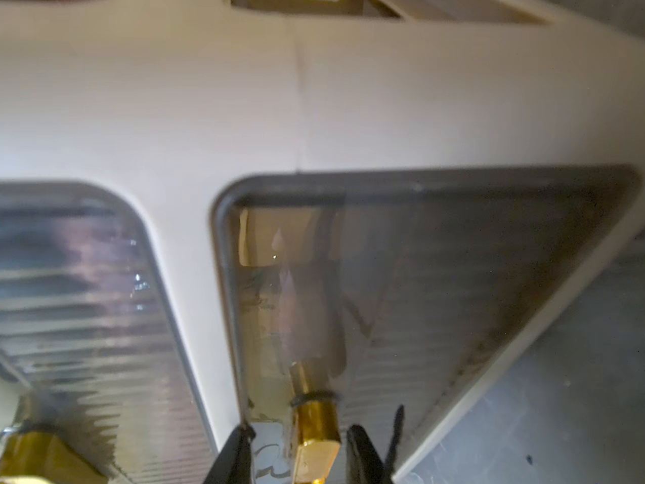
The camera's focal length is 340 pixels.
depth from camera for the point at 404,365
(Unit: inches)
3.8
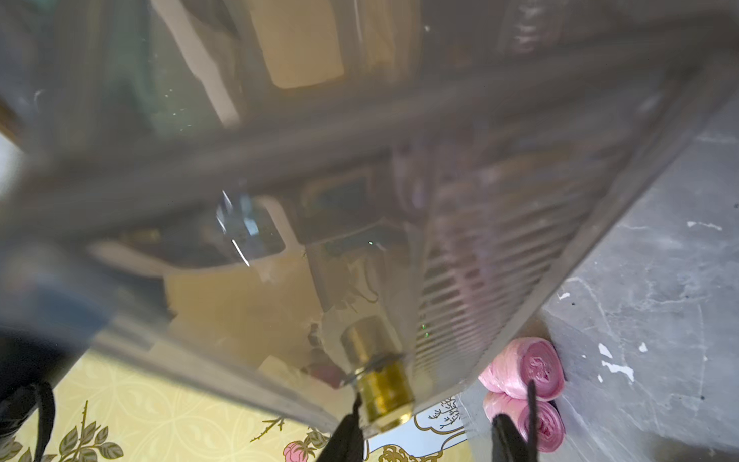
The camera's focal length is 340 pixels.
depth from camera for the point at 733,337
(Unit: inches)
4.1
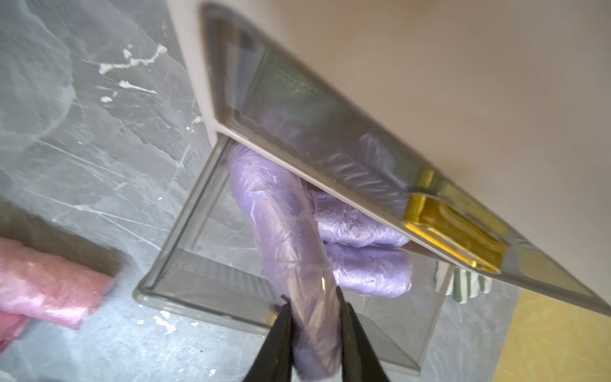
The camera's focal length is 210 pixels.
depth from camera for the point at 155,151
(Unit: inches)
7.6
